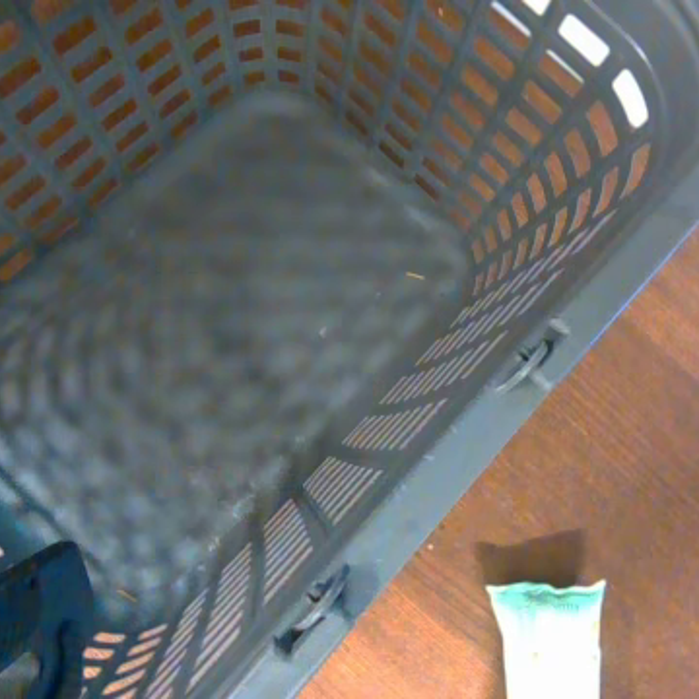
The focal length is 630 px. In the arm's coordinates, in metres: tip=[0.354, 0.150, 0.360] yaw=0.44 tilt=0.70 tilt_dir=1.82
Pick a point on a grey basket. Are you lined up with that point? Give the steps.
Grey basket: pixel (268, 292)
Going straight down, the gripper lands at: (352, 535)
Offset right in the image ~ -0.045 m
Offset up in the image ~ 0.154 m
Image right, in the arm's axes = (cos(yaw), sin(yaw)) = (cos(0.44), sin(0.44)) = (0.905, 0.426)
Image up, in the arm's axes = (-sin(yaw), cos(yaw)) = (-0.426, 0.905)
Move = offset right * image right + offset up * image up = -0.045 * (0.905, 0.426) + 0.154 * (-0.426, 0.905) = (-0.106, 0.120) m
Goal = tip + move = (0.354, 0.150) + (-0.106, 0.120) = (0.248, 0.270) m
Length of the move = sqrt((-0.106)**2 + 0.120**2) = 0.160 m
Lined up (within 0.02 m)? 0.160 >= 0.02, so no
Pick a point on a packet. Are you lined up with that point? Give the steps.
Packet: pixel (546, 632)
Going straight down, the gripper lands at: (352, 535)
Offset right in the image ~ 0.163 m
Offset up in the image ~ -0.085 m
Image right, in the arm's axes = (cos(yaw), sin(yaw)) = (cos(0.44), sin(0.44)) = (0.905, 0.426)
Image up, in the arm's axes = (-sin(yaw), cos(yaw)) = (-0.426, 0.905)
Move = offset right * image right + offset up * image up = 0.163 * (0.905, 0.426) + (-0.085) * (-0.426, 0.905) = (0.184, -0.007) m
Goal = tip + move = (0.354, 0.150) + (0.184, -0.007) = (0.538, 0.143) m
Length of the move = sqrt(0.184**2 + (-0.007)**2) = 0.184 m
Lined up (within 0.02 m)? 0.184 >= 0.02, so no
